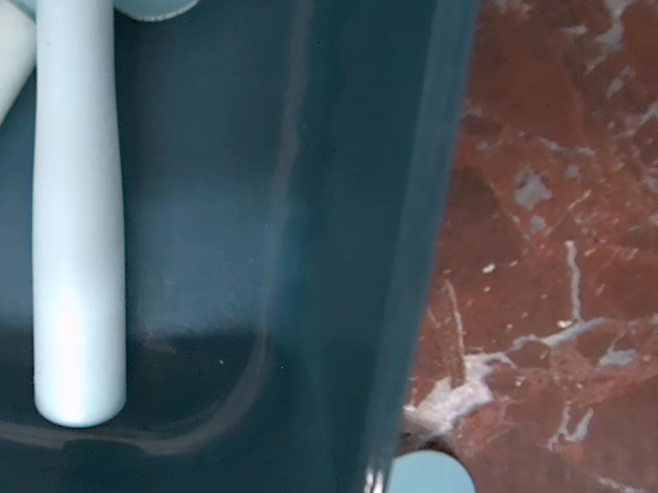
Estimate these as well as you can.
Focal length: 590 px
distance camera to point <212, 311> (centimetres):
16
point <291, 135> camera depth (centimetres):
16
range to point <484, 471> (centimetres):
19
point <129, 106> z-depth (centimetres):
15
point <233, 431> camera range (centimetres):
17
